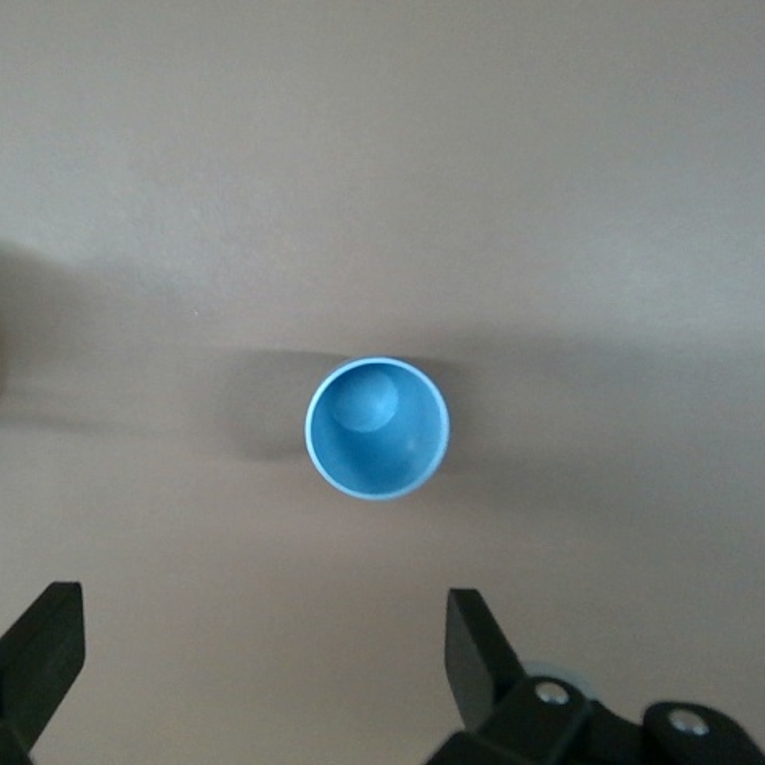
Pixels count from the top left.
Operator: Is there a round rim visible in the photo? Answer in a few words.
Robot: Yes, there is.
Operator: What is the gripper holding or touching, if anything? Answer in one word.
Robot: Nothing
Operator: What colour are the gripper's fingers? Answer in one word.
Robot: Black
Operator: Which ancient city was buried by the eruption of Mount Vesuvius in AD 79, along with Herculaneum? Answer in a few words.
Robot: Pompeii
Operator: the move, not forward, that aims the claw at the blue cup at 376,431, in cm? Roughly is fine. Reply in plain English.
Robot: Just 6 cm right and 1 cm up.
